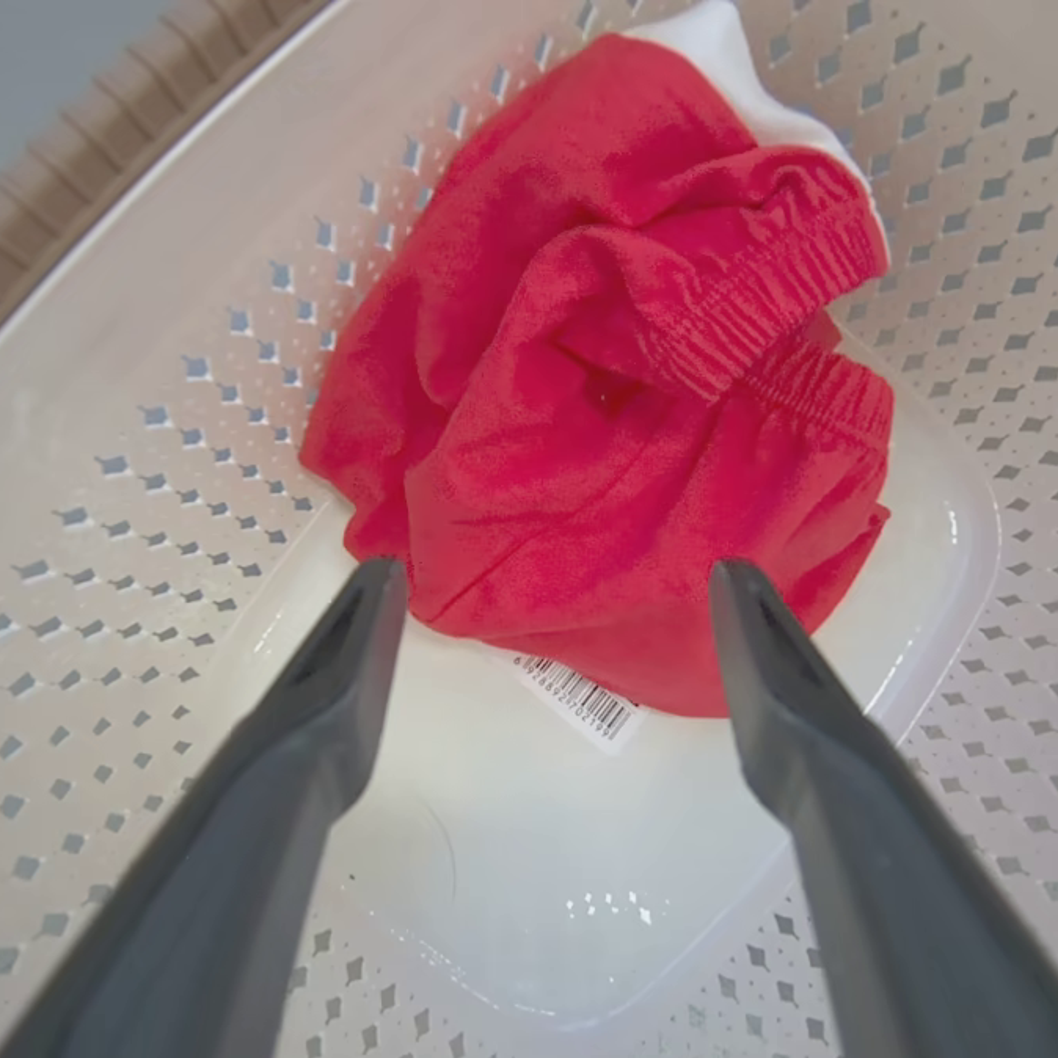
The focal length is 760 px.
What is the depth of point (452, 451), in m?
0.168
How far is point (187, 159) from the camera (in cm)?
11.2
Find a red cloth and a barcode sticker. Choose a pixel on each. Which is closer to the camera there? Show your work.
Red cloth: at (598, 421), depth ~ 17.1 cm
Barcode sticker: at (612, 724), depth ~ 25.2 cm
Comparison: 17.1 < 25.2
Closer to the camera: red cloth
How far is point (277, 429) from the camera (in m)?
0.188
